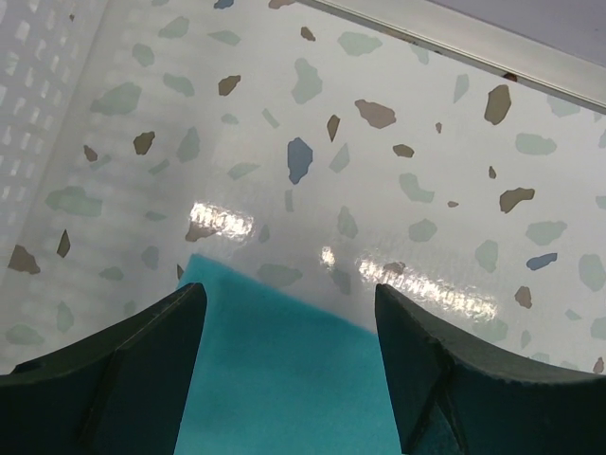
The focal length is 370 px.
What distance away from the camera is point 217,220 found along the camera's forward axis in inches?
6.91

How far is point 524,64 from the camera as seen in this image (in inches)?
7.29

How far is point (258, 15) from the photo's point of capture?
178mm

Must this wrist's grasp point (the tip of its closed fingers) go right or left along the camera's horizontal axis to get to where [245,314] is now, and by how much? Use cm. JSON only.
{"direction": "left", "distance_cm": 2.2}

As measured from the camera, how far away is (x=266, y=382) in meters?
0.175

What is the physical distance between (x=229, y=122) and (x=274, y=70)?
0.109ft

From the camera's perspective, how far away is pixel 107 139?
17.4 centimetres

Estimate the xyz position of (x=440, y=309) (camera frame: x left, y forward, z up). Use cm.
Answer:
(-6.4, 17.9, -3.8)

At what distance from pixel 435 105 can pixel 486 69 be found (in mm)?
34

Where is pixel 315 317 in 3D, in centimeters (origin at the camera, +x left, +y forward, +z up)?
(-0.3, 17.7, -4.1)

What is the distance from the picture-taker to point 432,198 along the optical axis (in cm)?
18.0

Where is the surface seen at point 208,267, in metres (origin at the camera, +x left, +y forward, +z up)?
(0.048, 0.175, -0.018)

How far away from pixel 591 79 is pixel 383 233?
0.134 m

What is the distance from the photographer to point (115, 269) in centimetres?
17.3

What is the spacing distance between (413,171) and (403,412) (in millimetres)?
112

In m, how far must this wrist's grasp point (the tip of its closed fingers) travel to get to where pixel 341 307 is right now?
0.039

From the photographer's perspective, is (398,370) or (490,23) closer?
(398,370)

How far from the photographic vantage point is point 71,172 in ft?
0.568

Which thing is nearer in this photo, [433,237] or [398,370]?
[398,370]

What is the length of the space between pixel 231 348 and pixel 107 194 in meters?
0.093

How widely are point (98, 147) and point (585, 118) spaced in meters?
0.240

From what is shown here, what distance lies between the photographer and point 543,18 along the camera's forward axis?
17.7 centimetres

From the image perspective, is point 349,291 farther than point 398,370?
Yes

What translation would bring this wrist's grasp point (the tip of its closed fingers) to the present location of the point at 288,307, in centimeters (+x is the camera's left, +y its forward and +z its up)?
(0.2, 2.8, -1.2)

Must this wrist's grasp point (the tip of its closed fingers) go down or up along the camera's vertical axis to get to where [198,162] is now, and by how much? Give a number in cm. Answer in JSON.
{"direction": "up", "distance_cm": 5.7}
